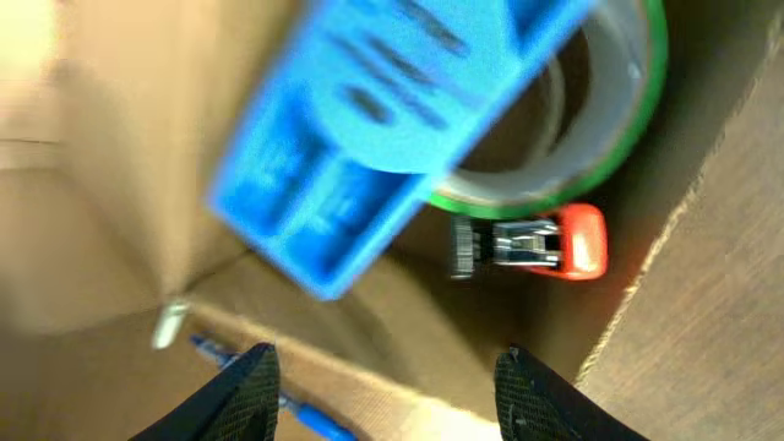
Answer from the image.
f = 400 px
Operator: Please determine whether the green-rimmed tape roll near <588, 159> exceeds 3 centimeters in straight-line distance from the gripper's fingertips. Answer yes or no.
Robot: Yes.
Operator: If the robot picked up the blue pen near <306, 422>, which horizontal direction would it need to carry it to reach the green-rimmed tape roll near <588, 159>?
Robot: Right.
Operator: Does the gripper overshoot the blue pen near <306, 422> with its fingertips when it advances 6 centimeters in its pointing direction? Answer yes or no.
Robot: No.
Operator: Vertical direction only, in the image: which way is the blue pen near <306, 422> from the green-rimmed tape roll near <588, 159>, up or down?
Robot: Down.
